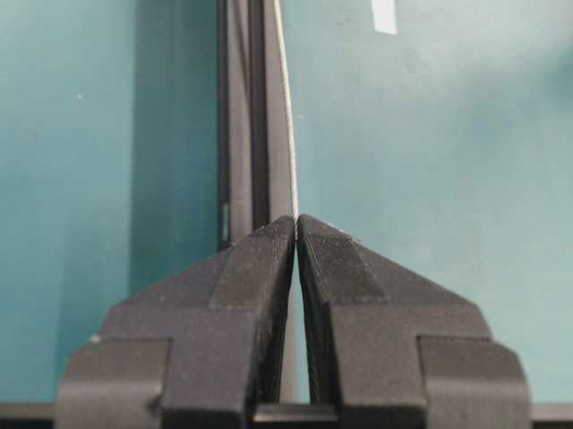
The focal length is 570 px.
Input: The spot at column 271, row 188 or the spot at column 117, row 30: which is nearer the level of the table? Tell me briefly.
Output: The spot at column 117, row 30 is lower.
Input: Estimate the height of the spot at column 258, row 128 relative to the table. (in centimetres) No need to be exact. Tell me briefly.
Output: Its height is 3 centimetres.
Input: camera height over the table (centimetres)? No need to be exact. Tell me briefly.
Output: It's 20 centimetres up.
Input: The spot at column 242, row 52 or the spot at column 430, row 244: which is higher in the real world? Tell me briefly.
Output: The spot at column 242, row 52 is higher.
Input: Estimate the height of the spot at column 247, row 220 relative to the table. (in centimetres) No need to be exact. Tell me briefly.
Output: It's 4 centimetres up.
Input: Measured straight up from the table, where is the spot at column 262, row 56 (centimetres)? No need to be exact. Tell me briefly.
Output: It's 4 centimetres up.
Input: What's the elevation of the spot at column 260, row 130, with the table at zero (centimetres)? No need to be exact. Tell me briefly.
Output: It's 3 centimetres up.
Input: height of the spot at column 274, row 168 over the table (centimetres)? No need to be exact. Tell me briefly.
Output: It's 4 centimetres up.
